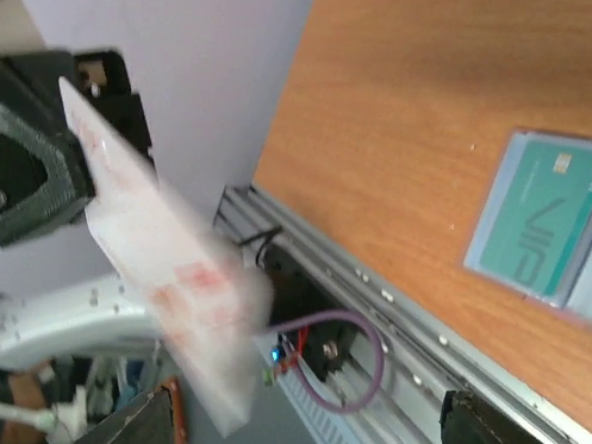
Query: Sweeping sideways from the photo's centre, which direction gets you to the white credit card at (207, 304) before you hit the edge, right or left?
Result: left
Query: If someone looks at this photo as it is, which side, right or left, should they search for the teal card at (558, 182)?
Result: right
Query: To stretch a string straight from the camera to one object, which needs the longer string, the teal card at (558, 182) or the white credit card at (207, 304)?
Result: the teal card
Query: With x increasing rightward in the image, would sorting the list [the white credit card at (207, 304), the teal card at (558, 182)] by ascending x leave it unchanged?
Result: yes
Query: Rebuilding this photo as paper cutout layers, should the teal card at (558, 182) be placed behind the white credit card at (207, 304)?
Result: yes
